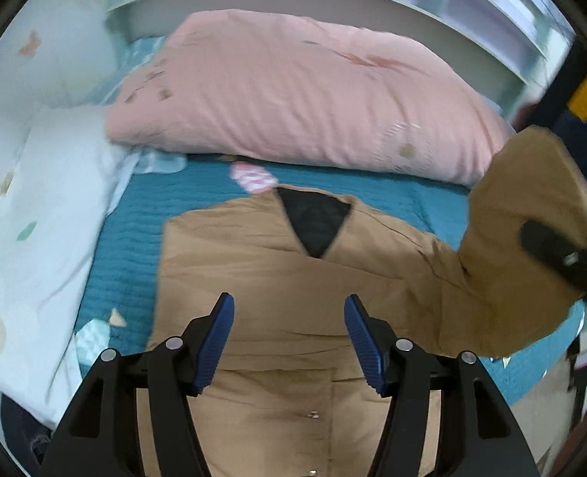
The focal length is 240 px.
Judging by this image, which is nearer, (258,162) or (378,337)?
(378,337)

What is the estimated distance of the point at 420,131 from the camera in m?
0.354

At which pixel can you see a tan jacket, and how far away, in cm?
(274, 283), 31.3 cm

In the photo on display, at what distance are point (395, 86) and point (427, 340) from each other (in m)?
0.437

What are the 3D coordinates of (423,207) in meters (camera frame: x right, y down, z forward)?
(0.277, -0.066, 0.444)

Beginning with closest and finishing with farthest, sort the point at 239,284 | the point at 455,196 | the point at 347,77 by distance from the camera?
1. the point at 239,284
2. the point at 347,77
3. the point at 455,196

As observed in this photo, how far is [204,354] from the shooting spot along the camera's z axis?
7.2 cm

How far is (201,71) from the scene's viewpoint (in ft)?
0.996

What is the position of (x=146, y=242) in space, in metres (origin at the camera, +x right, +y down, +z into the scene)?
(-0.243, 0.007, 0.336)

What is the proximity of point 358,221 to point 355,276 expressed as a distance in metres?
0.099

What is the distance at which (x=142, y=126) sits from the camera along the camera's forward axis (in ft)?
1.054

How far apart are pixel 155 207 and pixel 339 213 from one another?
1.074ft

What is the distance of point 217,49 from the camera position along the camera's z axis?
1.008ft

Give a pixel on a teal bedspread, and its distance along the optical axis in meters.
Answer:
(128, 237), 0.334 meters

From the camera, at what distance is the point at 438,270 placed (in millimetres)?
344

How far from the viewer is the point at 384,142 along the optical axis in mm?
377

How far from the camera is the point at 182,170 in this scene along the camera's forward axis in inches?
16.41

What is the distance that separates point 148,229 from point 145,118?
198mm

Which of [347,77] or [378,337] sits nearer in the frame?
[378,337]

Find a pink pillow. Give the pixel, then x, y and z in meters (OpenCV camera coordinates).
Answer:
(308, 99), at (0.025, -0.226, 0.335)
